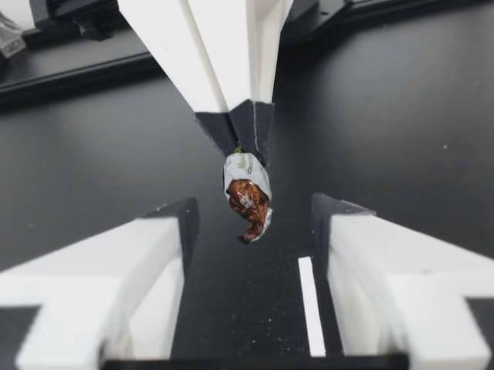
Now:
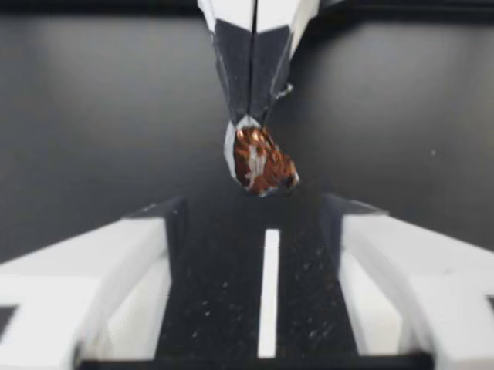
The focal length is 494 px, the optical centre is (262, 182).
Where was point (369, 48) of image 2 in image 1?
[364, 57]
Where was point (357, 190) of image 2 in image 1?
[376, 201]
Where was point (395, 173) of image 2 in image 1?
[410, 176]
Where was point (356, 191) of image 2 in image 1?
[375, 202]
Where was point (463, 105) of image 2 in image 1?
[467, 93]
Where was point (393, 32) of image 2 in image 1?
[386, 36]
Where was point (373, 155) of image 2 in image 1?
[385, 162]
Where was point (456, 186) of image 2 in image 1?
[474, 176]
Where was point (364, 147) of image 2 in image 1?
[376, 156]
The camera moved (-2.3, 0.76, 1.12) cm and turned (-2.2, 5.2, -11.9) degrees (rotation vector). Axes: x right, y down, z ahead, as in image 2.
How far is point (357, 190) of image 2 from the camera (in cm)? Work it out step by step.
Same point in image 1: (376, 201)
Lens distortion: small
Corrected for the turn = (376, 201) rotated by (2.2, -5.2, 11.9) degrees = (326, 200)
Parallax in x = 326 - 357 = -31 px
Pixels from centre = 326 - 262 = 64 px
Depth = (focal length * move right - pixels from centre * move ahead) / parallax = (494 * (-2.3) - 64 * 1.12) / (-31) = (-1136.2 - 71.68) / (-31) = -1207.88 / (-31) = 39.0 cm
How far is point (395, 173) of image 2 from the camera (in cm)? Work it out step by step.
Same point in image 1: (410, 176)
Lens distortion: small
Corrected for the turn = (410, 176) rotated by (2.2, -5.2, 11.9) degrees = (363, 183)
Parallax in x = 363 - 395 = -32 px
Pixels from centre = 363 - 262 = 101 px
Depth = (focal length * move right - pixels from centre * move ahead) / parallax = (494 * (-2.3) - 101 * 1.12) / (-32) = (-1136.2 - 113.12) / (-32) = -1249.32 / (-32) = 39.0 cm
